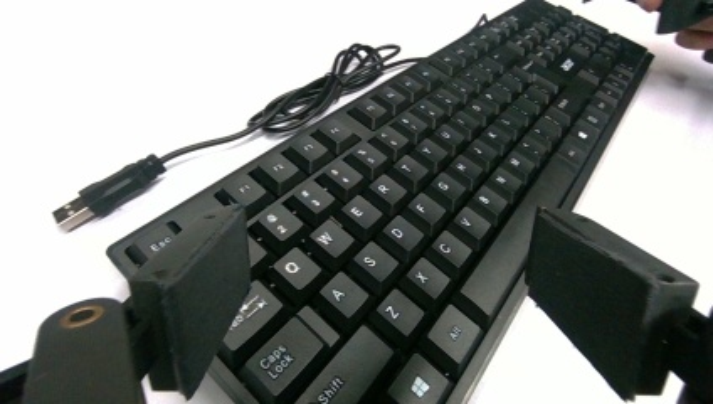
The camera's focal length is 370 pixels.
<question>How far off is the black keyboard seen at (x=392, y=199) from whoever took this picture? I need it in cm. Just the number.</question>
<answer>16</answer>
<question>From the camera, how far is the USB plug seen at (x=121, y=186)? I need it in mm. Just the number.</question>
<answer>157</answer>
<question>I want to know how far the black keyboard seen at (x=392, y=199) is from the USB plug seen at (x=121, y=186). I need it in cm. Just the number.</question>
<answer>12</answer>
